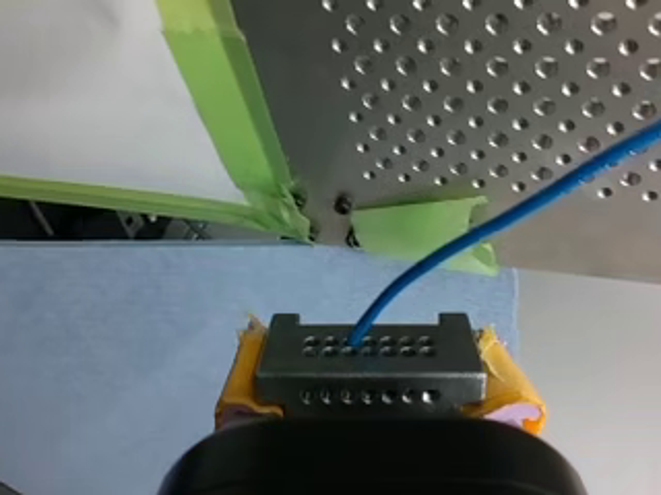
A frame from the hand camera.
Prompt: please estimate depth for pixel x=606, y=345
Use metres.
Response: 0.571 metres

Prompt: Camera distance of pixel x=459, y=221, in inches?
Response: 13.4 inches

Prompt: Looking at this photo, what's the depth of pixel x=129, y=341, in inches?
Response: 20.4 inches

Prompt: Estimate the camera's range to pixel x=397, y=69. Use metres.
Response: 0.283 metres

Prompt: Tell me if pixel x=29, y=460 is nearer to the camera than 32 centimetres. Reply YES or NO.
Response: NO

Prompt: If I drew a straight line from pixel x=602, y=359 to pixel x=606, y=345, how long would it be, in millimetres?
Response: 23 millimetres

